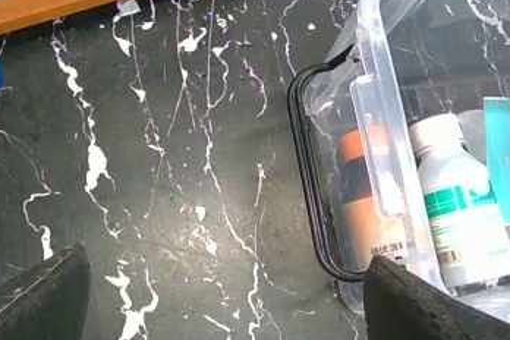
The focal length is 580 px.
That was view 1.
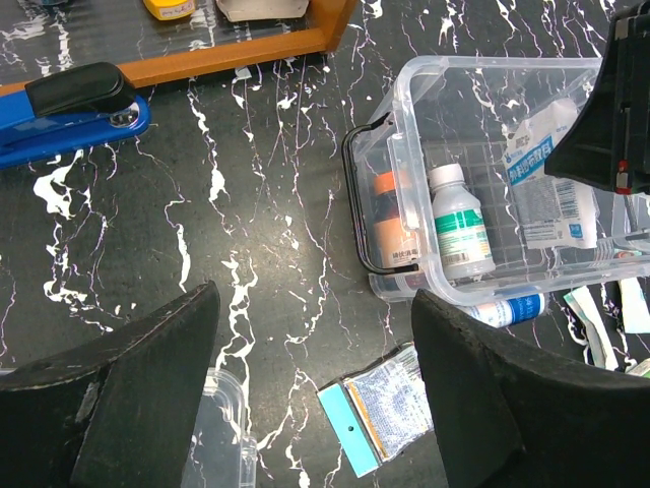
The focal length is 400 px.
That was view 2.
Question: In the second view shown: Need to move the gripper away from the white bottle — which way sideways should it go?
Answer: left

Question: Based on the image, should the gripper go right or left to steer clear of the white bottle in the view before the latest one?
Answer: left

